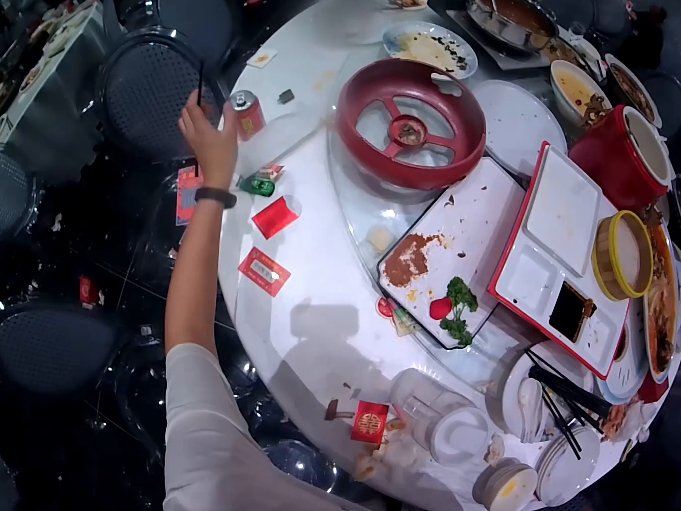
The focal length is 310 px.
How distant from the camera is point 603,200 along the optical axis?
1.429 ft

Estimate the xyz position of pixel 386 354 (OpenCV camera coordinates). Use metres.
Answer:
(0.082, 0.177, 0.523)

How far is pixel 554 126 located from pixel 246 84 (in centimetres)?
78.4

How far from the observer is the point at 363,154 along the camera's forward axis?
0.486 m

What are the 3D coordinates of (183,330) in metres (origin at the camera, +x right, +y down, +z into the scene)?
(-0.188, 0.089, 0.323)

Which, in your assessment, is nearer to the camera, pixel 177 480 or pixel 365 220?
pixel 177 480

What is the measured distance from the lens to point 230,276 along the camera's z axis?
54.9 centimetres

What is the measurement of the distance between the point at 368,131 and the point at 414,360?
46.7cm

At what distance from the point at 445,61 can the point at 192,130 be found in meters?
0.628

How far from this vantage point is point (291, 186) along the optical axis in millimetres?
583

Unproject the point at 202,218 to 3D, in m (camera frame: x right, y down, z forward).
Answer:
(-0.179, -0.049, 0.367)

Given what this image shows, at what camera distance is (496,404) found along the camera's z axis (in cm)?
50.6

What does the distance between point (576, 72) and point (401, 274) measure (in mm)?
835

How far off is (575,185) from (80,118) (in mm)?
2025

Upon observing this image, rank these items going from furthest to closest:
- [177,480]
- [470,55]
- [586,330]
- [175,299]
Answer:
[470,55] → [586,330] → [175,299] → [177,480]

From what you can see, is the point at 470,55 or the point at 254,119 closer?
the point at 254,119

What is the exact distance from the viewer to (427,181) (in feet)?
1.604

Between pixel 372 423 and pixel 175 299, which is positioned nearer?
pixel 175 299

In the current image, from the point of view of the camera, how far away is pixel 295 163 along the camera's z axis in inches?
23.13

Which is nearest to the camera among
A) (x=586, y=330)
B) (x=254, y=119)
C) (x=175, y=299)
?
(x=175, y=299)

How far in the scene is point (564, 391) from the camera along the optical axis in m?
0.455

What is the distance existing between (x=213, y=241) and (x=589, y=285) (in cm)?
62.7

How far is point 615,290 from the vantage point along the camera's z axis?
1.327 ft
